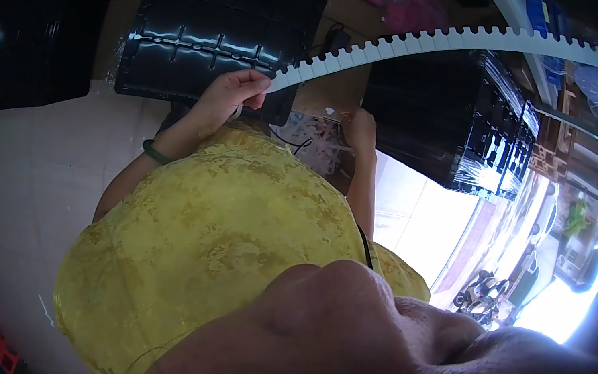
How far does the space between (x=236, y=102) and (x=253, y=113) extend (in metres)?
0.15

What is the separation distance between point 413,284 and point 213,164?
27.7 centimetres

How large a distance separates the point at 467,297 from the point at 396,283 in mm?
4860

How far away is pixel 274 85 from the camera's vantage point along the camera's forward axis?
0.35m

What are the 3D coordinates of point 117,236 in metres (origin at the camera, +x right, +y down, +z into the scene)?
(-0.166, 0.044, 0.181)

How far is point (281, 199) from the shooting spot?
27.1 cm

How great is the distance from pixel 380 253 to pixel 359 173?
0.22 meters

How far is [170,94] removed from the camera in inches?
15.55

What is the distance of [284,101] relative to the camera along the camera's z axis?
50.1 cm

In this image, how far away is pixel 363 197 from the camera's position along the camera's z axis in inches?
19.42

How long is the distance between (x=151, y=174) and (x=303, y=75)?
9.64 inches

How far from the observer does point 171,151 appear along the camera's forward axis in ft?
1.06

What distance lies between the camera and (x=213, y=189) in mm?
251

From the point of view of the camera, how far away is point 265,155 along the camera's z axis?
333 mm

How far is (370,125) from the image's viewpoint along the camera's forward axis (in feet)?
1.62

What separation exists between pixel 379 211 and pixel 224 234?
76.63 inches

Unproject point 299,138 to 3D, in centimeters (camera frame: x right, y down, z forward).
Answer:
(0.3, -24.7, 124.2)

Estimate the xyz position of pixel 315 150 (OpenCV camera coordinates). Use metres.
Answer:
(0.084, -0.189, 1.275)
